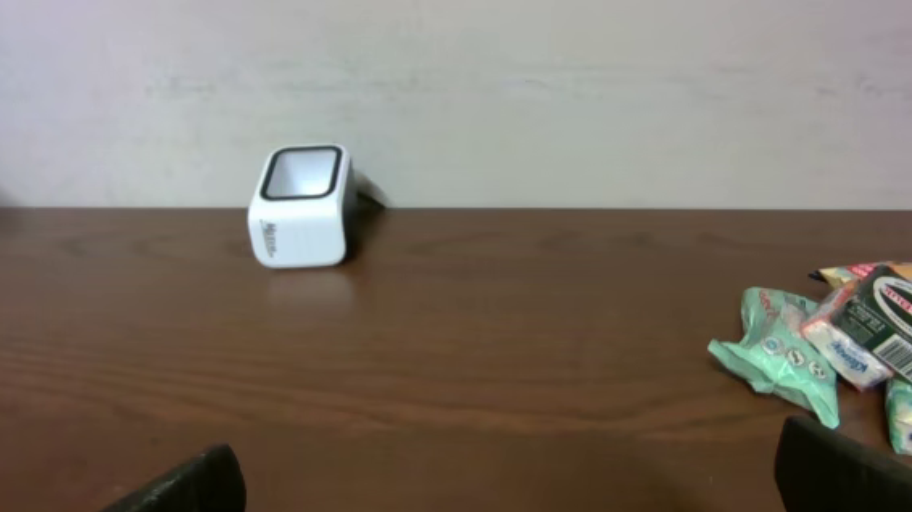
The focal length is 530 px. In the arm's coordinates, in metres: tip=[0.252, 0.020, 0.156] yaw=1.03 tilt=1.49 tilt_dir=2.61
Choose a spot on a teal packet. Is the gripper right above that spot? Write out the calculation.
Teal packet: pixel (774, 356)
Where the gripper would land: below the picture
Error right in the picture ≈ 0.174 m
Error up in the picture ≈ 0.205 m
Picture right, in the arm's axes = (cos(yaw), sin(yaw)) = (cos(1.03), sin(1.03)) = (0.515, 0.857)
Picture up, in the arm's axes = (-sin(yaw), cos(yaw)) = (-0.857, 0.515)
Move = error right * picture right + error up * picture up = 0.174 * (0.515, 0.857) + 0.205 * (-0.857, 0.515) = (-0.086, 0.255) m
Goal = tip + move = (0.252, 0.020) + (-0.086, 0.255) = (0.166, 0.275) m
Distance to move = sqrt((-0.086)^2 + 0.255^2) = 0.269 m
Lined up (within 0.02 m)? 0.269 >= 0.02, so no
